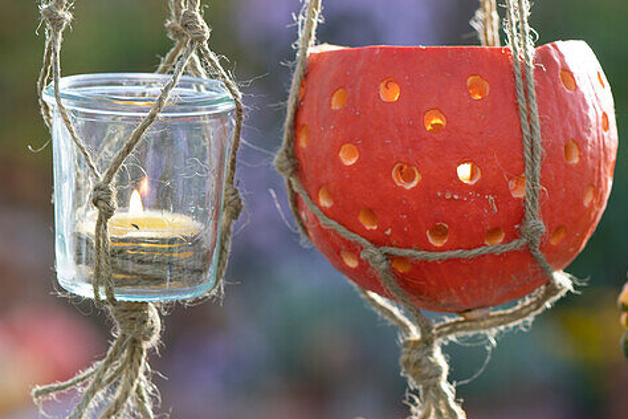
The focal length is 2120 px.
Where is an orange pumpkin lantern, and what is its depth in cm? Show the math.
Position in the image: (451, 165)
Edge pixels: (298, 167), (614, 165)
Size in pixels = sqrt((614 - 298)**2 + (167 - 165)**2) = 316 px
Actual size ~ 13.4 cm
Distance = focal length * actual size / size in pixels = 2120 * 13.4 / 316 = 89.9 cm
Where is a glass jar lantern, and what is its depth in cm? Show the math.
Position in the image: (142, 182)
Edge pixels: (139, 74), (146, 299)
Size in pixels = sqrt((146 - 139)**2 + (299 - 74)**2) = 225 px
Actual size ~ 9.7 cm
Distance = focal length * actual size / size in pixels = 2120 * 9.7 / 225 = 91.4 cm
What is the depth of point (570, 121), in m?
0.92
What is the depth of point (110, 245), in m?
0.89
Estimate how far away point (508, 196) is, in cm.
89.9
